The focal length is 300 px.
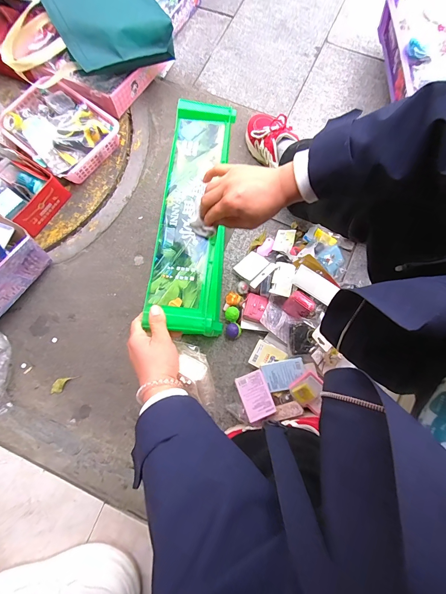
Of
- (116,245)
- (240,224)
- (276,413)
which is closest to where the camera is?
(240,224)

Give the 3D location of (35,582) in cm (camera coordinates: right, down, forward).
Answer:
(-26.2, 39.8, 46.6)

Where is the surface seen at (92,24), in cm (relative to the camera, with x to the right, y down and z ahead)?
(-30.7, -64.8, 66.4)

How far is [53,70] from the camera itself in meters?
0.756

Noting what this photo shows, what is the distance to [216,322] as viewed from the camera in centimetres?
70.0

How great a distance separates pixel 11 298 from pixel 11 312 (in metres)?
0.079

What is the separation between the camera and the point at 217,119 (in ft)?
1.597

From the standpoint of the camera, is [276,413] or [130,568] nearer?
[130,568]

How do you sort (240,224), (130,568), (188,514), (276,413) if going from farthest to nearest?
(276,413)
(130,568)
(240,224)
(188,514)

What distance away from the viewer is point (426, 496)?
133 mm

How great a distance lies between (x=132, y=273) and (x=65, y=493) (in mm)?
442

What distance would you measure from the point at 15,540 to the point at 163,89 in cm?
105.5

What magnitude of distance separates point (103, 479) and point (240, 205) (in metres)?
0.554

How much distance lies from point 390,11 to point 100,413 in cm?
116.1

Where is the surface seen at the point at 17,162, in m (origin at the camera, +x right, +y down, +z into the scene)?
(-0.512, -0.340, 0.739)

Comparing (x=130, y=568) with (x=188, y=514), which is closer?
(x=188, y=514)

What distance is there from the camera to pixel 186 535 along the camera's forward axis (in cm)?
23.4

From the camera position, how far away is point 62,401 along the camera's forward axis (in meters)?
0.707

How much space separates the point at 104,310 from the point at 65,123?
48.3cm

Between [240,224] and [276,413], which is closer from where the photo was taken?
[240,224]

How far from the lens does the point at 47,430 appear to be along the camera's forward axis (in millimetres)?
659

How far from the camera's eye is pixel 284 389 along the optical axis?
2.121 ft

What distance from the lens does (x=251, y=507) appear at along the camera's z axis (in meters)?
0.270
